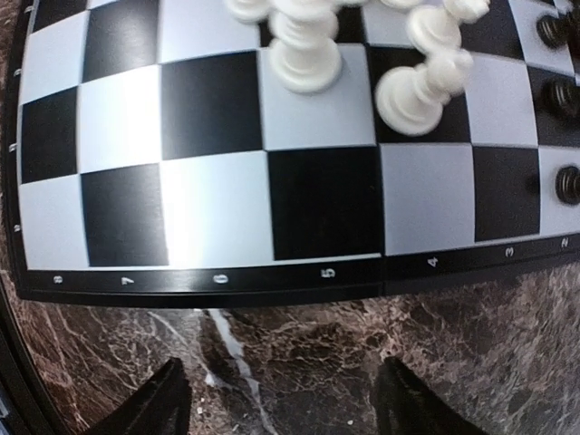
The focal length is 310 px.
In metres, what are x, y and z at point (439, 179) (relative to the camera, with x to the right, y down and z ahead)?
(0.047, -0.012, 0.085)

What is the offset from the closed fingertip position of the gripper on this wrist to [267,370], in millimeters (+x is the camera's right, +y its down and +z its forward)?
(-6, 6, 16)

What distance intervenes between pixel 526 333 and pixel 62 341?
0.21m

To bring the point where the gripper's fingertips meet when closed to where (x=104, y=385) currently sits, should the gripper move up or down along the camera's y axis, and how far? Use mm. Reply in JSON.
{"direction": "down", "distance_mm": 25}

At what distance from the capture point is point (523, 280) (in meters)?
0.10

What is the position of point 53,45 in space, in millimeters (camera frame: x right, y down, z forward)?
(-87, -66, 84)

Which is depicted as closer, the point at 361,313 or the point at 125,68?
the point at 125,68

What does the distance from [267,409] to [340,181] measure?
0.10 metres

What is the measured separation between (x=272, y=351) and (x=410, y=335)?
53 mm

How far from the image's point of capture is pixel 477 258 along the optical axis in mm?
87

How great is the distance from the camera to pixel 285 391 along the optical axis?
0.11 m

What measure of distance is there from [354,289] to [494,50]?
96 mm

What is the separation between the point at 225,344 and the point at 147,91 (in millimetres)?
92

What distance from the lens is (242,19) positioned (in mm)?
82

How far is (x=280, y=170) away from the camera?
0.09 meters

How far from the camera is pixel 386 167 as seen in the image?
0.09 meters

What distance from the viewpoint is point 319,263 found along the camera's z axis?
0.09 meters

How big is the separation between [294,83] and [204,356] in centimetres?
10.1

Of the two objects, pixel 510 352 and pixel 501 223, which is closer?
pixel 501 223

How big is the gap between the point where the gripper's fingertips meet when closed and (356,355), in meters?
0.03

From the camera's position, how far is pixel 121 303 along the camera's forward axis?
9.2cm

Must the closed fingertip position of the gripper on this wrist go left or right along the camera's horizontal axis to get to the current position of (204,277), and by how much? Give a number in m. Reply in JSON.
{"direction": "left", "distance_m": 0.024}

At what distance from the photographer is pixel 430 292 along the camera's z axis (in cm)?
10.5

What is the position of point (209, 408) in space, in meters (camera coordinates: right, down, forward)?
(-0.030, 0.080, 0.112)

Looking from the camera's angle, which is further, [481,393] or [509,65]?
[481,393]
